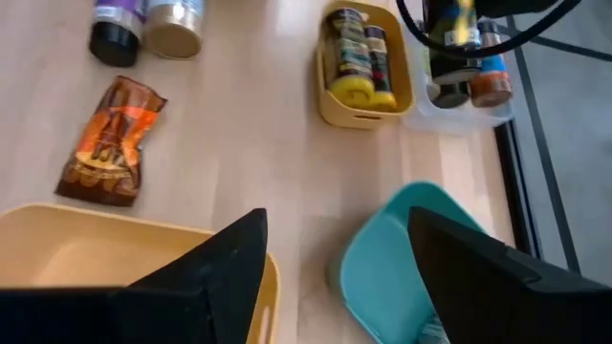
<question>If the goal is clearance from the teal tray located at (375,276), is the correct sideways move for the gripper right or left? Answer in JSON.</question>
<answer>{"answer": "left"}</answer>
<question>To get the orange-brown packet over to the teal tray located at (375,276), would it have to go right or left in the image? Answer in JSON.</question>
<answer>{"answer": "right"}</answer>
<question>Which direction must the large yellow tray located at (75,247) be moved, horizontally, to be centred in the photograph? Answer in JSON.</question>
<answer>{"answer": "right"}</answer>
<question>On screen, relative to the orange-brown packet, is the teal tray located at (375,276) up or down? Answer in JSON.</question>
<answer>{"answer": "down"}</answer>
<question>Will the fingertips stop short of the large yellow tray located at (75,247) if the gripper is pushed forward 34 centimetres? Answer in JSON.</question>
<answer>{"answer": false}</answer>
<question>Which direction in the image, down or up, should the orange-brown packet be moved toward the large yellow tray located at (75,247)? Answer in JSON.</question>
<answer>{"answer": "down"}</answer>
